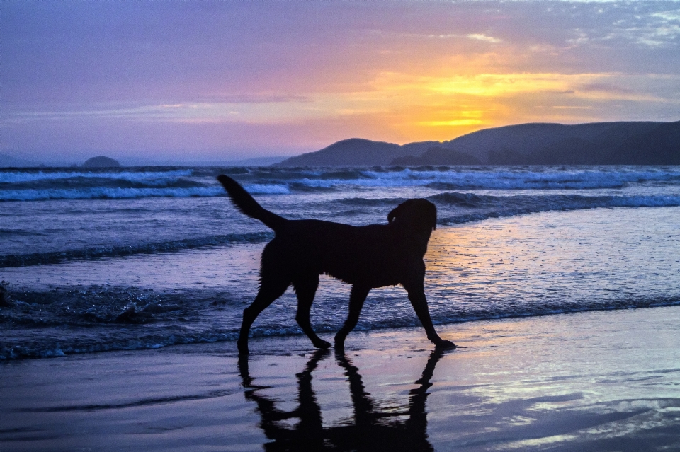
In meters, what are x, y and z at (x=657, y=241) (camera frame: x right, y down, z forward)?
(6.14, 0.30, 12.16)

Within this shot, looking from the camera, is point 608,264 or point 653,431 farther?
point 608,264

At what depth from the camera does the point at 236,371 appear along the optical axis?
189 inches

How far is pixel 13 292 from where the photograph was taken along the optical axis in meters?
7.43

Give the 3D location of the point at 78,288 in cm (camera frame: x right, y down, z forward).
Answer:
(-325, 77, 780)

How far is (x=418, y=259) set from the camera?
5.70 meters

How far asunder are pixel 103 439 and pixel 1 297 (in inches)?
170

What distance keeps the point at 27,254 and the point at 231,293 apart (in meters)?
4.50

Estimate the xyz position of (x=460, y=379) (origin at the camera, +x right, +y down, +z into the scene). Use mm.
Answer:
(853, 1092, 4469)

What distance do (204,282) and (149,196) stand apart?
19.2 metres

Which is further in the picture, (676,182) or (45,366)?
(676,182)

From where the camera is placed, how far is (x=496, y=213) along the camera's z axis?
18.7 metres

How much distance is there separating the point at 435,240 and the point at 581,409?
9193 millimetres

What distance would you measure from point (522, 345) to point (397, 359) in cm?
117

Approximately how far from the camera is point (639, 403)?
3.80m

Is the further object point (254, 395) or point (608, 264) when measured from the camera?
point (608, 264)

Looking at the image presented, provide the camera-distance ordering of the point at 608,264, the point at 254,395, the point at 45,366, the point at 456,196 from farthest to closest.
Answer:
the point at 456,196
the point at 608,264
the point at 45,366
the point at 254,395

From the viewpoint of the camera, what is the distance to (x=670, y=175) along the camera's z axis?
46.8 m

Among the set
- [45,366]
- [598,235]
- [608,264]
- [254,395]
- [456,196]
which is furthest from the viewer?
[456,196]

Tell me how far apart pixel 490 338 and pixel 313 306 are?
2.22 m

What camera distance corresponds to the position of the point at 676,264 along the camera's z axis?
378 inches

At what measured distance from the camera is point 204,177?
119 feet

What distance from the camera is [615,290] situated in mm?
7914
